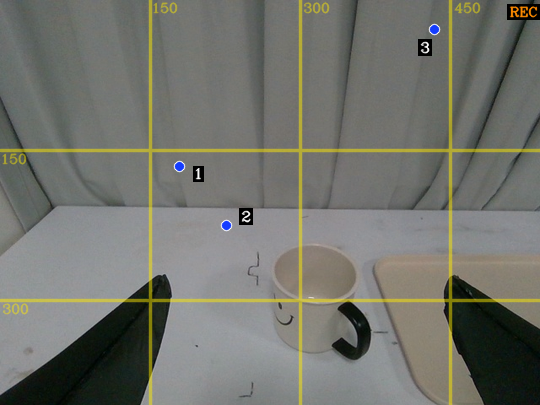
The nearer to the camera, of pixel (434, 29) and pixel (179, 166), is pixel (434, 29).
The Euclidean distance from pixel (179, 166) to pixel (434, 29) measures 43 cm.
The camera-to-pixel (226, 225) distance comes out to 58 cm.
